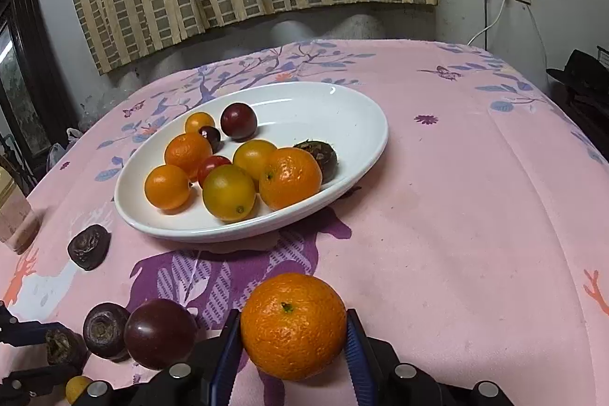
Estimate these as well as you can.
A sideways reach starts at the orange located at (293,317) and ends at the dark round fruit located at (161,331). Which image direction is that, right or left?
left

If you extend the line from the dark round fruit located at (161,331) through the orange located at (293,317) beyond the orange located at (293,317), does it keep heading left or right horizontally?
right

